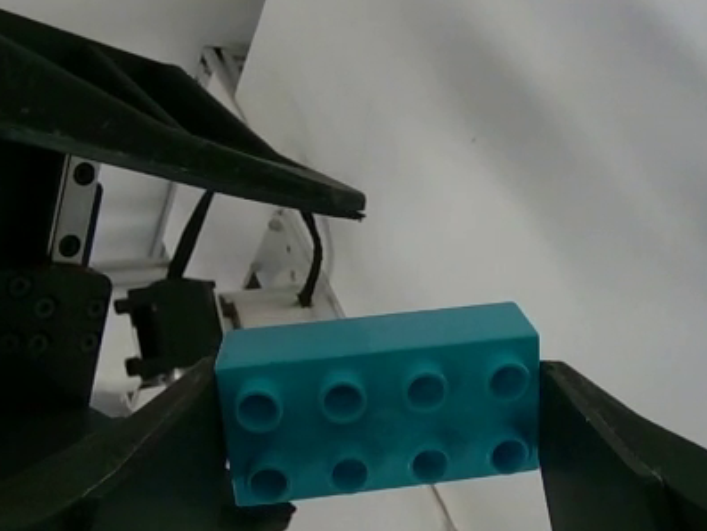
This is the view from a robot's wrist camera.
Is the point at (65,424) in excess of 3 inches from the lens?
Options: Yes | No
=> Yes
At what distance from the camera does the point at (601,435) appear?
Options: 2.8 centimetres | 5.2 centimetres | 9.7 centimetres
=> 9.7 centimetres
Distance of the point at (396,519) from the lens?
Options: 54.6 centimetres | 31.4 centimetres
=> 54.6 centimetres
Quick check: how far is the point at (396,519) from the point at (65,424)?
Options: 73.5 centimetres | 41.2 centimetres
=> 41.2 centimetres
